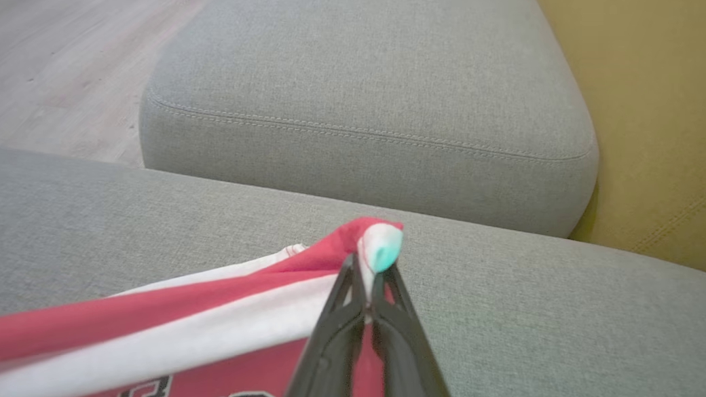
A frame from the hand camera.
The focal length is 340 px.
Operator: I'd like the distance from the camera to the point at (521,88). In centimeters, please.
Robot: roughly 42.4 centimeters
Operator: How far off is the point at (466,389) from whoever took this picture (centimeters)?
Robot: roughly 16.2 centimeters
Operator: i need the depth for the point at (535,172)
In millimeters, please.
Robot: roughly 371 millimeters
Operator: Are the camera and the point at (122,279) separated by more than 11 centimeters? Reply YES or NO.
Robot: YES
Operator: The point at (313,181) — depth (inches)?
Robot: roughly 14.9 inches
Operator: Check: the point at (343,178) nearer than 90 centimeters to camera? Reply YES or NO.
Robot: YES
